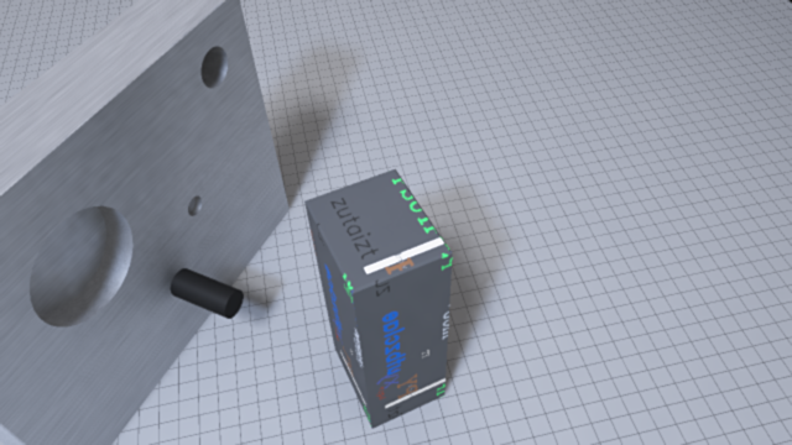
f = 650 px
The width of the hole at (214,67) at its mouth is 0.02 m.
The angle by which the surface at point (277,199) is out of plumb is 0 degrees.
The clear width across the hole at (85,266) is 0.05 m.
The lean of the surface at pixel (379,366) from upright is 0 degrees.
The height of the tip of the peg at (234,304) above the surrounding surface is 0.03 m.
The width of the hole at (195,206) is 0.01 m.
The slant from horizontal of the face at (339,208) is 0 degrees.
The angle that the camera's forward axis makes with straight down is 40 degrees.
